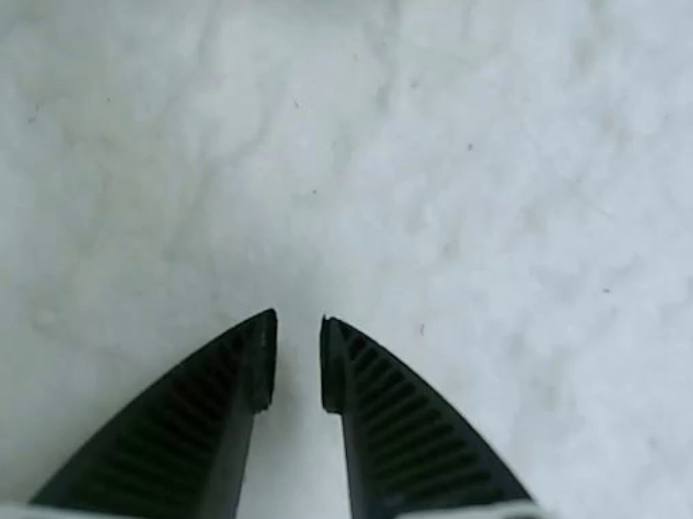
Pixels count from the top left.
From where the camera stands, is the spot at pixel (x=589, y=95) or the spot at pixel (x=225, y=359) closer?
spot at pixel (x=225, y=359)
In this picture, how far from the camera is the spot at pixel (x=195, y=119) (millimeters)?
140
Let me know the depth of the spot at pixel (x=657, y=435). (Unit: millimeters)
132
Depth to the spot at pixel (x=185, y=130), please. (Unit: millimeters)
140
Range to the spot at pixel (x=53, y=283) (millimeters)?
137
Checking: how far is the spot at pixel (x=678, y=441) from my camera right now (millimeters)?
132
